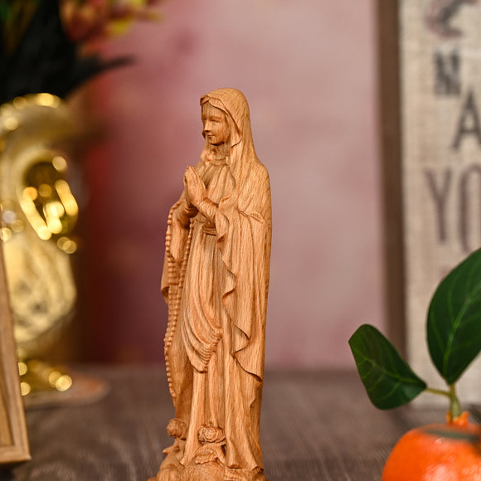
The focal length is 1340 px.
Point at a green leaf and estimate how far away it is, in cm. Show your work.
Pixel: (383, 369)
Edges: (357, 329), (405, 404)
Apparent size = √((405 − 357)² + (404 − 329)²) = 89 px
Real size ≈ 2.9 cm
Distance from the camera = focal length × real size ÷ apparent size = 1340 × 2.9 ÷ 89 = 43.7 cm
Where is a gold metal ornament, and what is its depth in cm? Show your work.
Pixel: (37, 225)
Edges: (30, 96), (42, 390)
Apparent size = √((42 − 30)² + (390 − 96)²) = 294 px
Real size ≈ 15.2 cm
Distance from the camera = focal length × real size ÷ apparent size = 1340 × 15.2 ÷ 294 = 69.3 cm
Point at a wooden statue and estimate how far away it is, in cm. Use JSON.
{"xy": [216, 324], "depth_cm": 47.8}
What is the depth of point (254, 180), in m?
0.478
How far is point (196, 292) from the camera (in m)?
0.480
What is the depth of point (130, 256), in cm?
83.6
